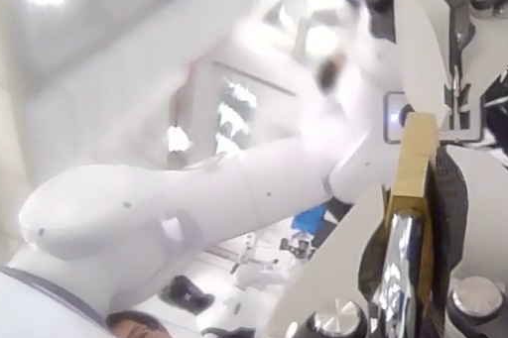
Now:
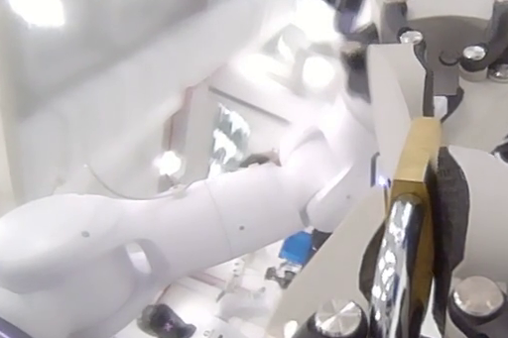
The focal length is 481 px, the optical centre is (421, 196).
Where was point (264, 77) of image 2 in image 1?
[268, 48]
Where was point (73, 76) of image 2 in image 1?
[78, 54]
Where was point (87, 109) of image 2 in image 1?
[94, 86]
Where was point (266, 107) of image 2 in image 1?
[271, 79]
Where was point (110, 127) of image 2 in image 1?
[117, 103]
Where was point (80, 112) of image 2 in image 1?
[87, 89]
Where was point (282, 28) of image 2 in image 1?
out of view
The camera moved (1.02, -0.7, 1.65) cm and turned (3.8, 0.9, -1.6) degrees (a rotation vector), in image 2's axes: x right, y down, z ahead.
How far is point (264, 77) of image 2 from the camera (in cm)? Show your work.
Same point in image 1: (268, 48)
Lens distortion: small
With the camera's turn undone = (268, 48) rotated by (-3.8, -0.9, 1.6) degrees = (266, 77)
Disparity in x = 266 - 264 = 2 px, too small to triangulate
Depth by eye ~ 545.9 cm
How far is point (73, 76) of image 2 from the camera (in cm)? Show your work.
Same point in image 1: (78, 54)
Lens distortion: too large to triangulate
Depth by eye ~ 385.0 cm
